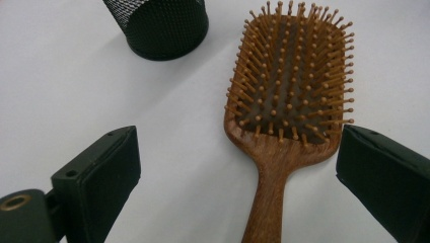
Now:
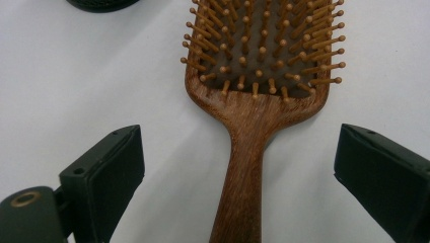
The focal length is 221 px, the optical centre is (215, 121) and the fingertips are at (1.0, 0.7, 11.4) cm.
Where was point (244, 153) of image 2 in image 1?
[269, 185]
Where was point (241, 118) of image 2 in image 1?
[268, 156]
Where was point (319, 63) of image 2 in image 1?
[333, 117]
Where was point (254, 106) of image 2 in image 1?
[278, 147]
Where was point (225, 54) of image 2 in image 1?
[259, 105]
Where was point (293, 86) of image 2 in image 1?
[312, 134]
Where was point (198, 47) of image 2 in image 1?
[236, 96]
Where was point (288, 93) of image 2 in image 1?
[307, 139]
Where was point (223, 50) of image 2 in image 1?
[258, 103]
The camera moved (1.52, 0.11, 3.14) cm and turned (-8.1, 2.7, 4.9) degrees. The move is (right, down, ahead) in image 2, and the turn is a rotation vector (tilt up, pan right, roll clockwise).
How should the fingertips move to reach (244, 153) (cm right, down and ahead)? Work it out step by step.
In image 1: (269, 185)
Lens distortion: small
With the camera's turn undone = (269, 185) rotated by (8.1, -2.7, -4.9) degrees = (260, 148)
Parallax in x = 260 - 244 = 16 px
Pixels from centre = 260 - 215 = 45 px
Depth = (focal length · move right - pixels from centre · move ahead) / parallax = (221 · 1.52 - 45 · 3.14) / 16 = (335.92 - 141.3) / 16 = 194.62 / 16 = 12.2 cm
Right of the camera = (x - centre x) · depth / focal length = (244 - 215) · 12.2 / 221 = 1.6 cm
Down from the camera = (y - centre y) · depth / focal length = (153 - 121) · 12.2 / 221 = 1.8 cm
From the fingertips = (right, down, depth) - fingertips = (1.6, 1.8, 12.2) - (1.0, 0.7, 11.4) = (0.6, 1.1, 0.8) cm
Between the fingers? maybe
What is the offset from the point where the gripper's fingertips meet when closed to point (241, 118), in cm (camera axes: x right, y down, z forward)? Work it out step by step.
In image 1: (268, 156)
Lens distortion: small
With the camera's turn undone = (268, 156) rotated by (8.1, -2.7, -4.9) degrees = (258, 120)
Parallax in x = 258 - 241 = 17 px
Pixels from centre = 258 - 215 = 43 px
Depth = (focal length · move right - pixels from centre · move ahead) / parallax = (221 · 1.52 - 43 · 3.14) / 17 = (335.92 - 135.02) / 17 = 200.9 / 17 = 11.8 cm
Right of the camera = (x - centre x) · depth / focal length = (241 - 215) · 11.8 / 221 = 1.4 cm
Down from the camera = (y - centre y) · depth / focal length = (118 - 121) · 11.8 / 221 = -0.2 cm
From the fingertips = (right, down, depth) - fingertips = (1.4, -0.2, 11.8) - (1.0, 0.7, 11.4) = (0.4, -0.9, 0.4) cm
Between the fingers? maybe
